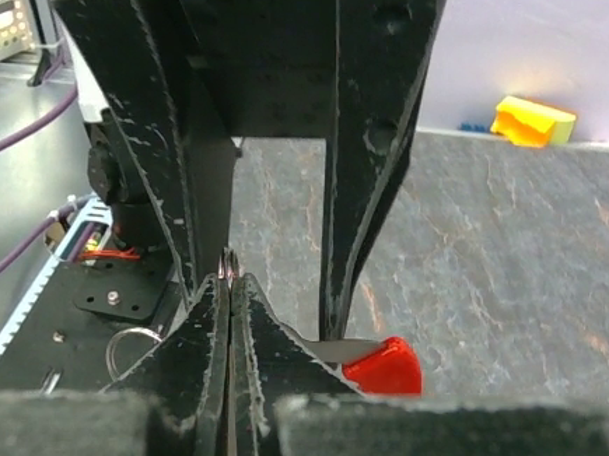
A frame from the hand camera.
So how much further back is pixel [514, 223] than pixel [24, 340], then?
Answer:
13.9 centimeters farther.
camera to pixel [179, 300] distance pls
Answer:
Maybe 50.7 centimeters.
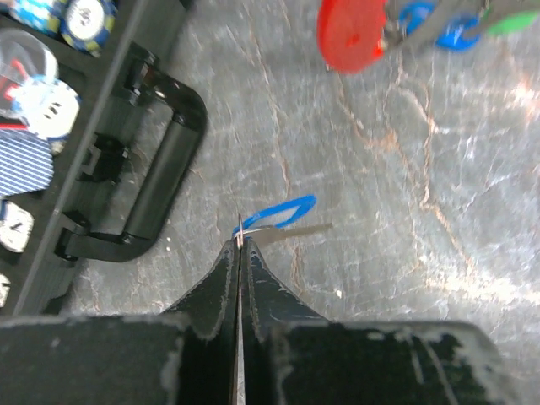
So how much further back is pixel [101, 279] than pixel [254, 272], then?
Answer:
18.6 centimeters farther.
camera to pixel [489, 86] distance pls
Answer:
Maybe 22.7 centimeters.
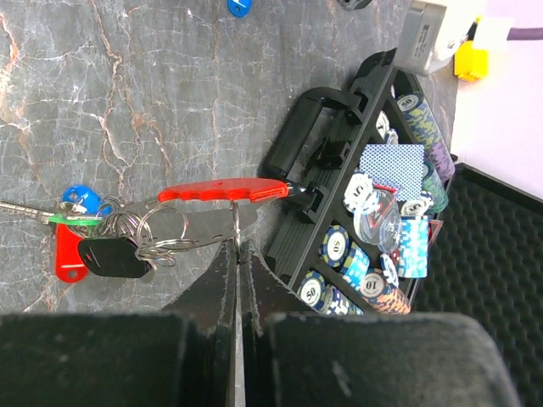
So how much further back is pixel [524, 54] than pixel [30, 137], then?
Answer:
42.6 centimeters farther.
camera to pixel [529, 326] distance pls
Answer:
Maybe 49.7 centimeters.
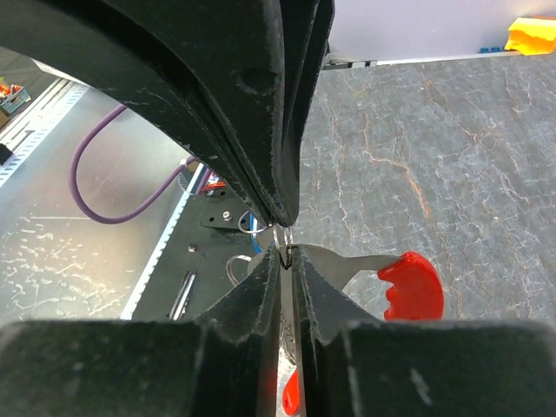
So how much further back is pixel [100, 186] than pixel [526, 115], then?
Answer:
10.8 centimeters farther.
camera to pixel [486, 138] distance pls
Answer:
Maybe 43.0 centimeters.
